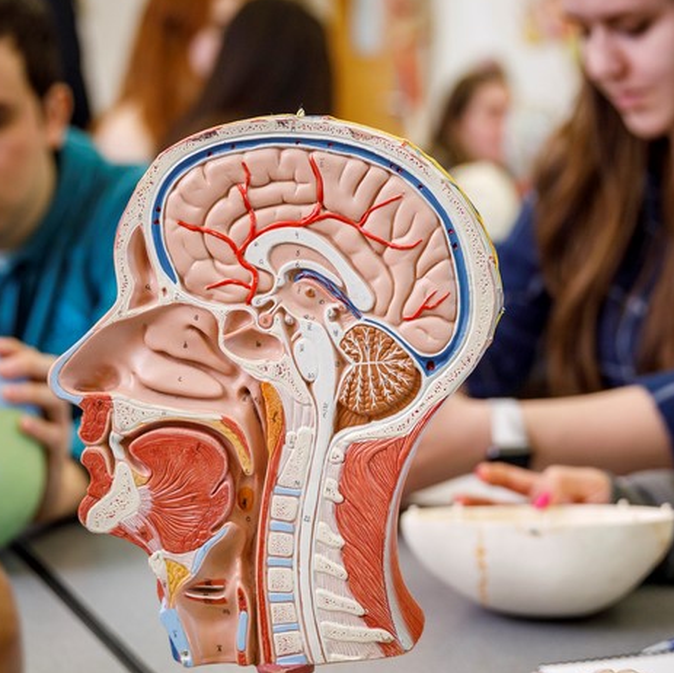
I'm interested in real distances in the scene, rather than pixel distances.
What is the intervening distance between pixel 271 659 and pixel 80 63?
3.44 meters

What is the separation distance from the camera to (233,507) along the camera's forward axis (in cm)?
80

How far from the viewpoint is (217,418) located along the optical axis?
791mm

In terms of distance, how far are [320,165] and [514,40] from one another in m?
4.12

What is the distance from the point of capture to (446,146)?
14.9ft

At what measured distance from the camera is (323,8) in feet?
18.8

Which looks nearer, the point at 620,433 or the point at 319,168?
the point at 319,168

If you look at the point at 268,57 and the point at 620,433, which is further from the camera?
the point at 268,57

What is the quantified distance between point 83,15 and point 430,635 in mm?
4659

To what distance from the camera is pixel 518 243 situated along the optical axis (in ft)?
6.17

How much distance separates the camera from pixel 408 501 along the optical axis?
1.43 metres

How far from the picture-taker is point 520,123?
437cm

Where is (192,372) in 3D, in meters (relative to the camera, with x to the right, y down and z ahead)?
(-0.08, 0.02, 0.80)

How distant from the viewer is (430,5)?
5591 millimetres

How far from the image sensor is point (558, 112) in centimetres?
456

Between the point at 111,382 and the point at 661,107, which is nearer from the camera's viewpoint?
the point at 111,382

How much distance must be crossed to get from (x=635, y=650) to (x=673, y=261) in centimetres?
74

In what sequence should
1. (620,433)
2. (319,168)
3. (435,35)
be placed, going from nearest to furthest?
(319,168) < (620,433) < (435,35)

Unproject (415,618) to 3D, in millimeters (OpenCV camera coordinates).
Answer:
(45, 161, 807)

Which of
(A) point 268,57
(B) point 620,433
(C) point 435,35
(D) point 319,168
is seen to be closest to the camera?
(D) point 319,168

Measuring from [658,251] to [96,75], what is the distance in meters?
4.33

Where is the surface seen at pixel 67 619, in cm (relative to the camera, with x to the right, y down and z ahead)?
(-23, 24, 117)

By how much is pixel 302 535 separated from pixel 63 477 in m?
0.66
